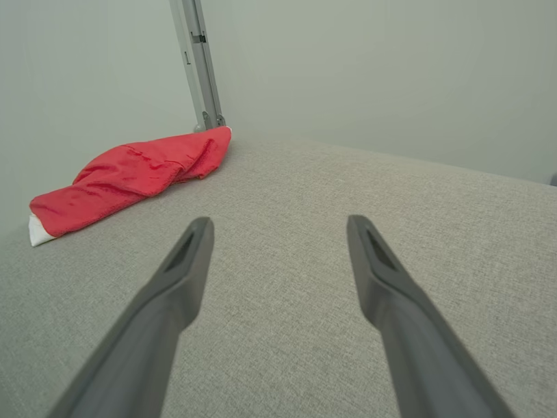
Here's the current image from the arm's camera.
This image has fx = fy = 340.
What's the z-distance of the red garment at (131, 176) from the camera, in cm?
43.7cm

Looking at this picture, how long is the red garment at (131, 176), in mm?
294mm

